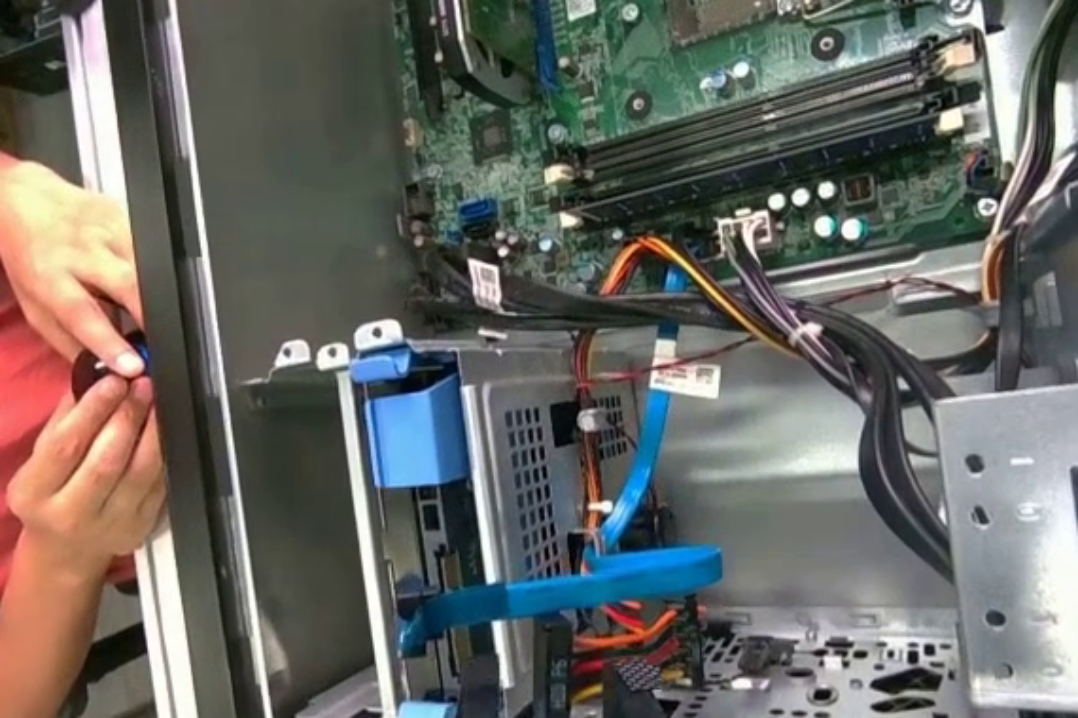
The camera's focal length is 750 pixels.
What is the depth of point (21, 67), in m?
1.825
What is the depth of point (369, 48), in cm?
36.0
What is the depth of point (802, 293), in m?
0.296
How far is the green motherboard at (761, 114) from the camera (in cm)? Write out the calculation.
True size ≈ 25.0 cm
Opposite edges: (405, 114), (984, 114)
Apparent size = 984 - 405 = 579 px
Depth = focal length · true size / apparent size = 750 · 25.0 / 579 = 32.4 cm
